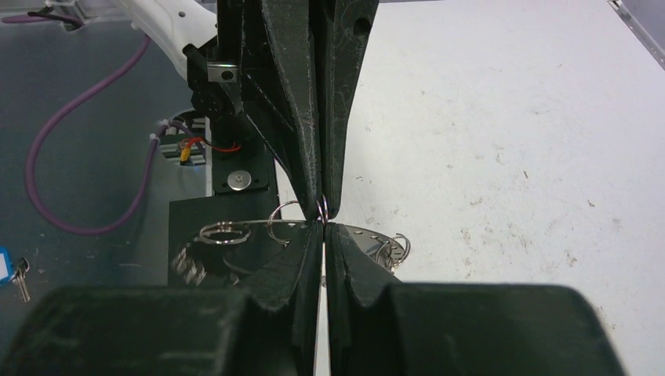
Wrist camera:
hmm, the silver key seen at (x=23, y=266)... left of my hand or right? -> Hmm, left.
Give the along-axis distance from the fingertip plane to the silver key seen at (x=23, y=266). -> About 91 mm, forward only.
